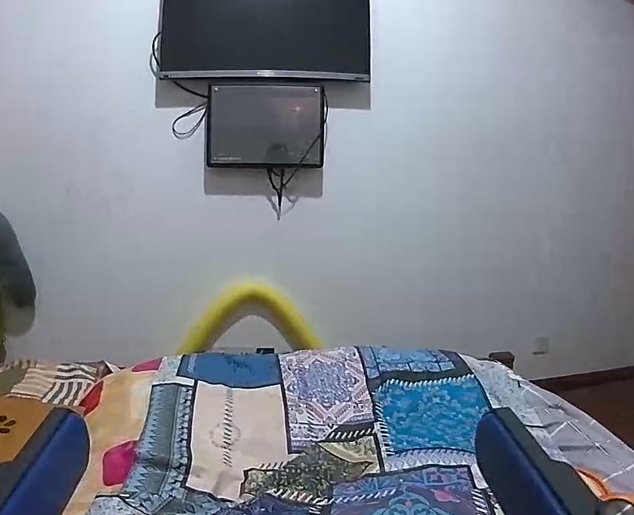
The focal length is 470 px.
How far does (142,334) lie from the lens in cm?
165.9

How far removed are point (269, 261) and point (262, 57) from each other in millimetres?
727

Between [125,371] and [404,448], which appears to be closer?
[404,448]

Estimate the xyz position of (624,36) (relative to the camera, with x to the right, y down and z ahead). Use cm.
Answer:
(152.7, -109.3, 174.9)

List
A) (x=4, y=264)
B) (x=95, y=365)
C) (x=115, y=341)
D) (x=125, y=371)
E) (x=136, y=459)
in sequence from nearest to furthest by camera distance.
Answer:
(x=136, y=459) → (x=125, y=371) → (x=95, y=365) → (x=4, y=264) → (x=115, y=341)

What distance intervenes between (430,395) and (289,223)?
96.3 centimetres

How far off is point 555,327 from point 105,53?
86.16 inches

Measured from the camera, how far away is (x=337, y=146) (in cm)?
165.3

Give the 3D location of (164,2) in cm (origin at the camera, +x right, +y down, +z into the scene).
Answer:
(-51.7, -90.8, 141.5)

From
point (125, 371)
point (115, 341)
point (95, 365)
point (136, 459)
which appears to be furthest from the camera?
point (115, 341)

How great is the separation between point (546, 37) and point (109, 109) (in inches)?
70.95

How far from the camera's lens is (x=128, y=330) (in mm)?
1648

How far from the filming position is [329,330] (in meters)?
1.765

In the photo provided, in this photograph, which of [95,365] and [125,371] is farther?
[95,365]

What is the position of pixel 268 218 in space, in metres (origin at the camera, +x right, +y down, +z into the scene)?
(-0.173, -0.139, 1.663)

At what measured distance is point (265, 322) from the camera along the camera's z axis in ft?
5.625

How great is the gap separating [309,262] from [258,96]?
0.622 m

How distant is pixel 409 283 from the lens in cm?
178.0

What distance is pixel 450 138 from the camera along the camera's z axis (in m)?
1.709

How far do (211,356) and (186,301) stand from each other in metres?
0.699

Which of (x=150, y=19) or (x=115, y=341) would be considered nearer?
(x=150, y=19)

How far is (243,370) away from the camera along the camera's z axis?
0.955 m

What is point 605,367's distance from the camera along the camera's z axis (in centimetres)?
204.4
